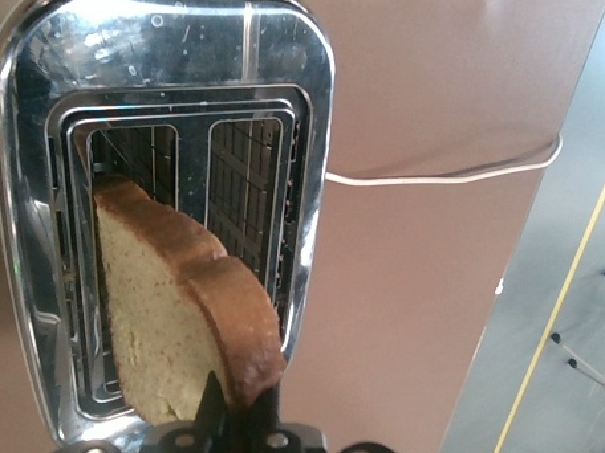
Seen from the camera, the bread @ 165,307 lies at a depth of 17 centimeters.
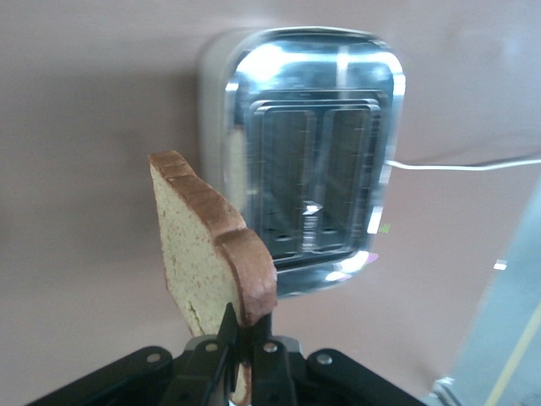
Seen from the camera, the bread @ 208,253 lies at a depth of 15 centimeters.
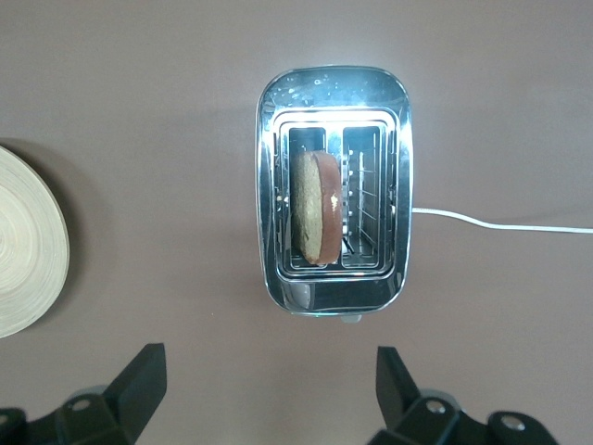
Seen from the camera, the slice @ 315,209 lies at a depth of 32 centimeters.
